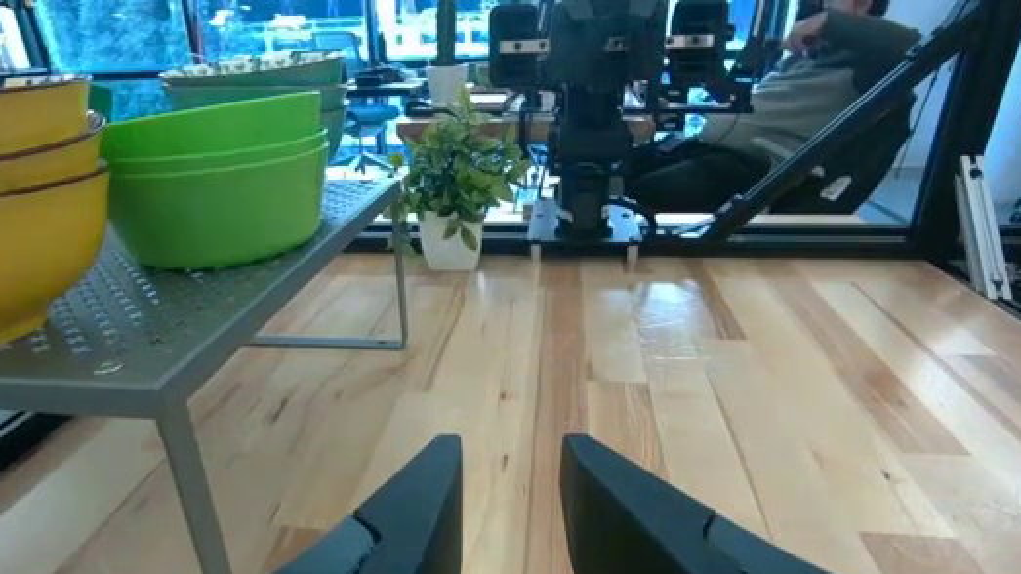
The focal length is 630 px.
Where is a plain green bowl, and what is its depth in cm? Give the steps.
Location: (211, 217)
Endpoints: (216, 171), (230, 263)
Size in the image = √((230 − 216)² + (263 − 171)²) = 93 px
Physical size ≈ 4.3 cm
Distance = focal length × physical size / size in the image = 630 × 4.3 / 93 = 29.1 cm
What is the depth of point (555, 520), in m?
0.33
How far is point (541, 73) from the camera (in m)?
0.52
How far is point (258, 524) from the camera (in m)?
0.34
